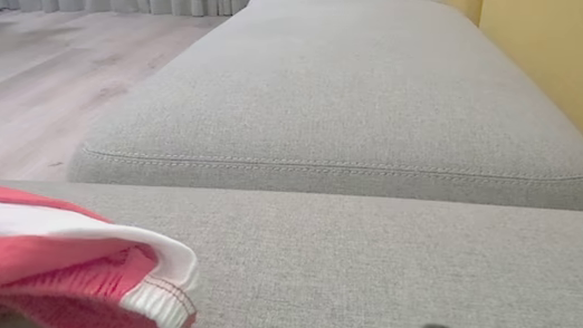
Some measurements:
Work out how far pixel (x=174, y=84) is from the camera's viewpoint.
27.0 inches

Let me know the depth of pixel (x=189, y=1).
144.9 inches

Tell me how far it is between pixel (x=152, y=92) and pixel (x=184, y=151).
5.7 inches

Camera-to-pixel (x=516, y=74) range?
30.8 inches

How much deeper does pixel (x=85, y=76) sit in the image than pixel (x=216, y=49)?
54.4 inches

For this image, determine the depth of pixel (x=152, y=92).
26.1 inches

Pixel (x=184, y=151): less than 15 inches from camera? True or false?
false

